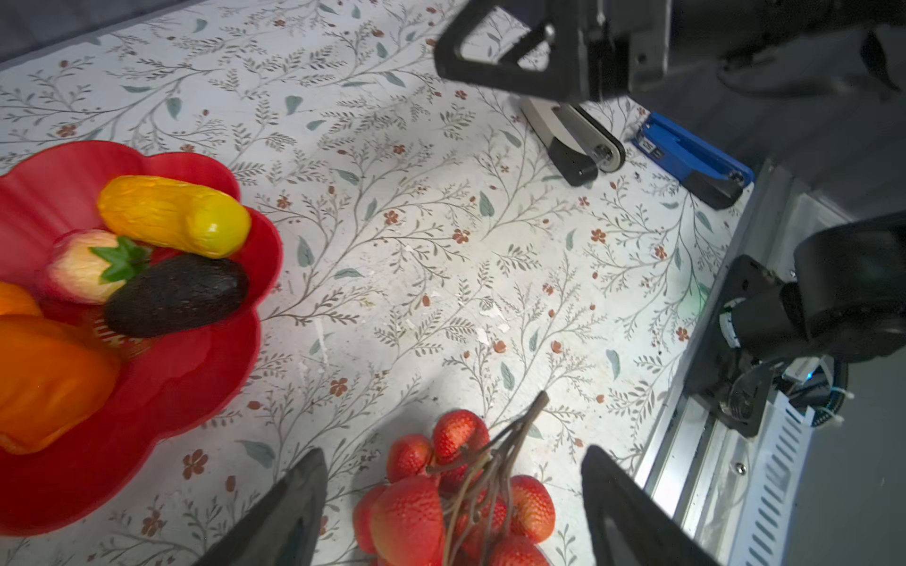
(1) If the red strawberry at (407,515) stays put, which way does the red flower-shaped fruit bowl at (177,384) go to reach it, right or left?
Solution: Right
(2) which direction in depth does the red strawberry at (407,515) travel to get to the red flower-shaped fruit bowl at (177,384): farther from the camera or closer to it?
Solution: Farther
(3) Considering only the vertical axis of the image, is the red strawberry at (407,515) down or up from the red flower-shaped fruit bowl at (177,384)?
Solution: Down
